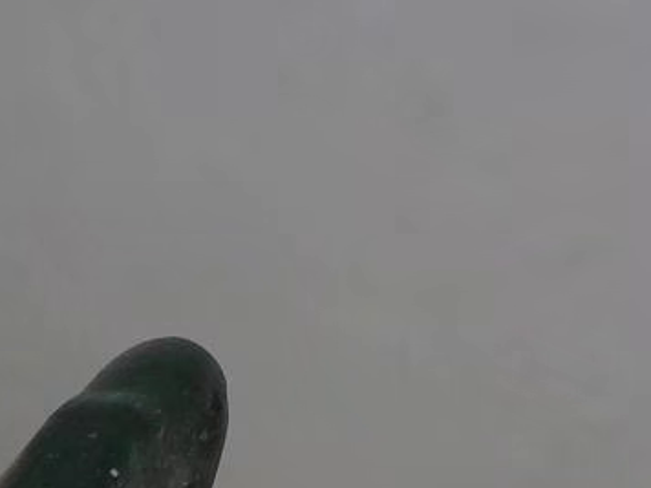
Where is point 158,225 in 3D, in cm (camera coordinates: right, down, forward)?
(-6.5, -0.6, 30.6)

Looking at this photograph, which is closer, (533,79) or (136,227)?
(533,79)

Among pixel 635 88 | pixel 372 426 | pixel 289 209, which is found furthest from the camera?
pixel 372 426

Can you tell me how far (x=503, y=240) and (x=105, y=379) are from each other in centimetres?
21.6

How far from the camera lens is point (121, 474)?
0.069m

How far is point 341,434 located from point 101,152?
171 millimetres

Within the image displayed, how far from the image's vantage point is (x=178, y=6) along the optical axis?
252 mm

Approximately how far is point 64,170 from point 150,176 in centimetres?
3.3

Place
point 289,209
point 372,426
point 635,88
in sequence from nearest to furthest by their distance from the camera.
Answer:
point 635,88 → point 289,209 → point 372,426

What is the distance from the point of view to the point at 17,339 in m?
0.357

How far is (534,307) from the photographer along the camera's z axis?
0.299 m

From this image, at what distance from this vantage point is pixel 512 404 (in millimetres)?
333

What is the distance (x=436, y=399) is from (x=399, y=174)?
0.389 feet

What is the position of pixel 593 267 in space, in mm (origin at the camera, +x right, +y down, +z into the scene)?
(104, 9, 282)

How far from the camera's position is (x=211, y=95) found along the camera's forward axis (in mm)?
269

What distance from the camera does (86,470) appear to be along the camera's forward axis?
0.068m

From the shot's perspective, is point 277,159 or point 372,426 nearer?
point 277,159

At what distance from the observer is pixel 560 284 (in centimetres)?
29.0

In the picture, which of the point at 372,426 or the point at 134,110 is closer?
the point at 134,110

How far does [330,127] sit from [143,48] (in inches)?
2.61

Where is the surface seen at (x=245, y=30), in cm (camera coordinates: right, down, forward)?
(-2.5, -6.8, 25.3)

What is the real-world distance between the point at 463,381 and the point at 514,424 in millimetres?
38

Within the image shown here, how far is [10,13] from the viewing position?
0.865ft
